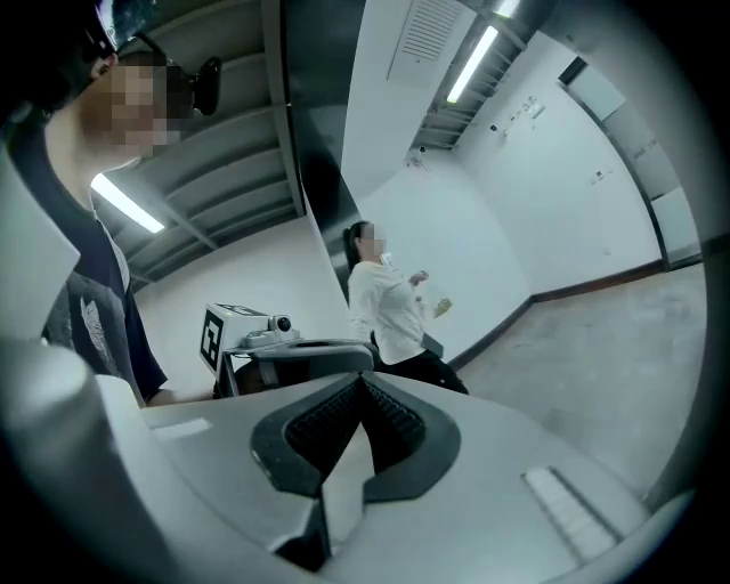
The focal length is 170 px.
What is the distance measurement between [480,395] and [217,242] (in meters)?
3.756

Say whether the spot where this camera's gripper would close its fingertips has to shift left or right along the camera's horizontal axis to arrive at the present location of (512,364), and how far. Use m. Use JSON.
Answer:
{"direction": "right", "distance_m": 1.501}

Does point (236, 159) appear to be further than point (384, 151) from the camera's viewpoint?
No

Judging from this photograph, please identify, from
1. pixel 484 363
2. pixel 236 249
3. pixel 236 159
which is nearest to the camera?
pixel 236 159

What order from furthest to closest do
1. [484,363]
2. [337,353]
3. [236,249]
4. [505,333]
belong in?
[236,249]
[505,333]
[484,363]
[337,353]

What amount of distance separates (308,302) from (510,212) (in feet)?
11.359

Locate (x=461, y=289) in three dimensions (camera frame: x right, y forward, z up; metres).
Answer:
(1.269, 2.033, 0.014)

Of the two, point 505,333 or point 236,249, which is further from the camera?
point 236,249

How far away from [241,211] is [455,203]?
3129 millimetres

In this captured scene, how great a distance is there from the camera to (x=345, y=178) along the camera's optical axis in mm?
1874

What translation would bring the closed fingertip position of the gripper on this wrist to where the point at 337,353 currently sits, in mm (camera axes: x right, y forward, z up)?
(-11, 13, 8)

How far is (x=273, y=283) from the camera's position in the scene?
218.0 centimetres

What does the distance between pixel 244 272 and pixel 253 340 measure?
8.307 ft

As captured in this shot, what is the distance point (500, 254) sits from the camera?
7.541 ft

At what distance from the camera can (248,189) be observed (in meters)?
1.677

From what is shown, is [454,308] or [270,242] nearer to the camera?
[454,308]

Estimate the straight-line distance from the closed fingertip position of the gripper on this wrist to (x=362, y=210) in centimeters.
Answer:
216.0

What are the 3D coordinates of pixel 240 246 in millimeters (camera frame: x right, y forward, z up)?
(-1789, 2206, 637)

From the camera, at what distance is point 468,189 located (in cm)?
248.6

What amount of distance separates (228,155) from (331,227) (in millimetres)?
1315

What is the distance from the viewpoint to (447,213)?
2.253m

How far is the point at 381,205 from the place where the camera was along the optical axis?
207.0 centimetres

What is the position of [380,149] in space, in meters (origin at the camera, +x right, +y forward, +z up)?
(0.213, 1.666, 1.612)

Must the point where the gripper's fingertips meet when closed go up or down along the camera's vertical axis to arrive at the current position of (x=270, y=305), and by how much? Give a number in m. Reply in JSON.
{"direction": "down", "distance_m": 0.142}

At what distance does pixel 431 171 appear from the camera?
7.914ft

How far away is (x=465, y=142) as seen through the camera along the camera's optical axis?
2.334m

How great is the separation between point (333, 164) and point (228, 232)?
1.841 meters
